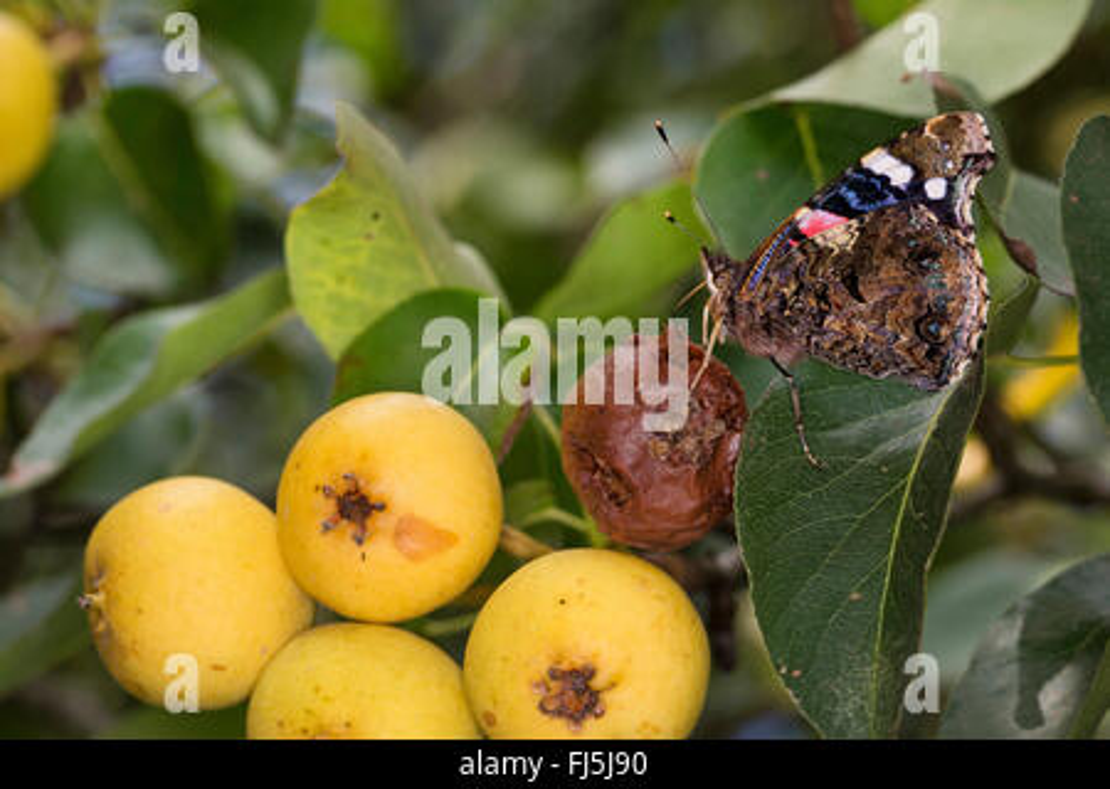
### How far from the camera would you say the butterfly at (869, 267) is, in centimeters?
23.6 cm.

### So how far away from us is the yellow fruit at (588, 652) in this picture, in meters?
0.207 m.

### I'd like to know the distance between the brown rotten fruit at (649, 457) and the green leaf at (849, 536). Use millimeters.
25 mm.

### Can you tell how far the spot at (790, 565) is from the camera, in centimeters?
22.3 cm.

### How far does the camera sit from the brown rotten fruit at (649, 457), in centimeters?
22.5 cm.

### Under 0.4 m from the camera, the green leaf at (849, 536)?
Yes.

